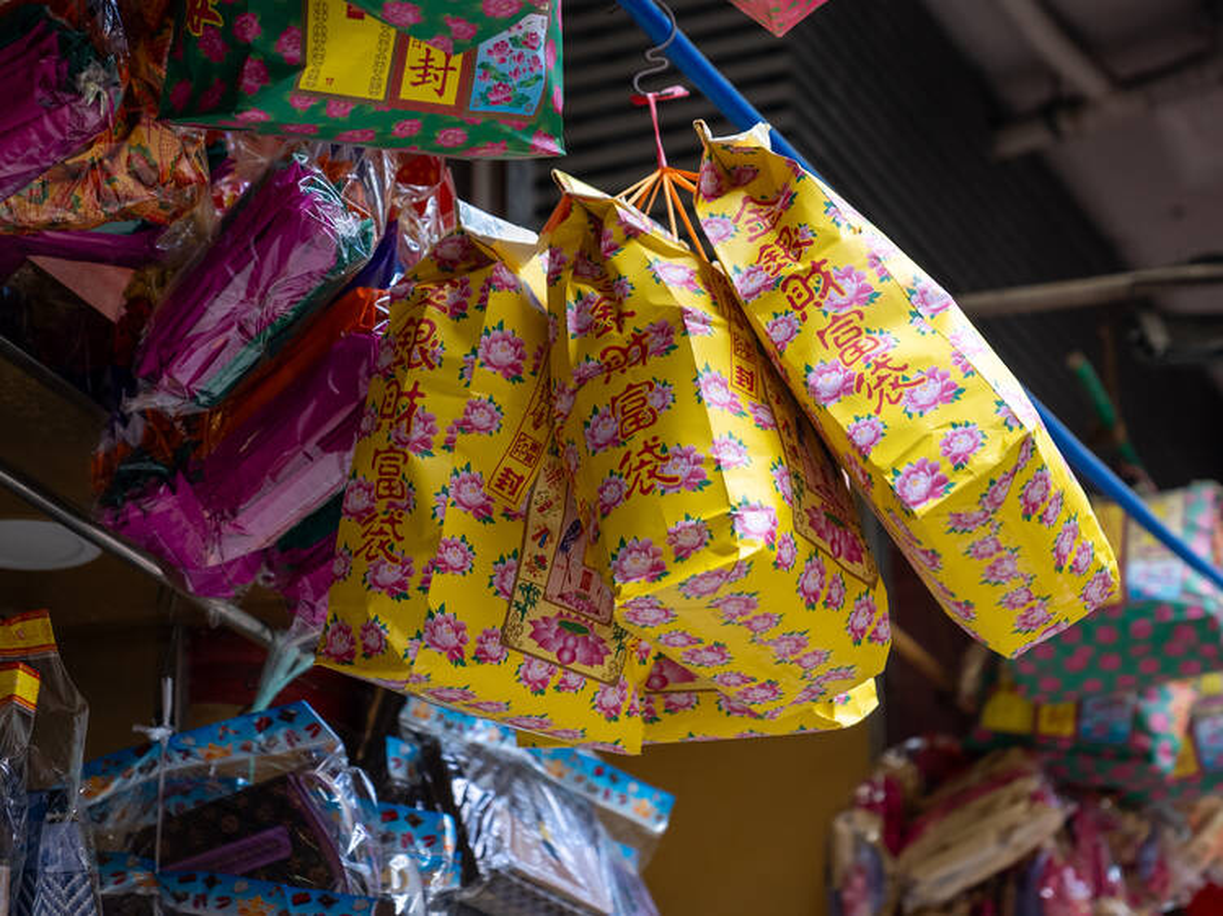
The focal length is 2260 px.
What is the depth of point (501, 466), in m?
1.576
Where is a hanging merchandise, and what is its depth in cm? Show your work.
Pixel: (703, 484)
Edge pixels: (566, 176), (806, 724)
Span in the image = √((806 − 566)² + (724 − 176)²) = 598 px
True span ≈ 40.0 cm
Distance = focal length × true span / span in the image = 2260 × 40.0 / 598 = 151.2 cm
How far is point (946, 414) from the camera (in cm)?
147.9
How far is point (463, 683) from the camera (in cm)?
153.9
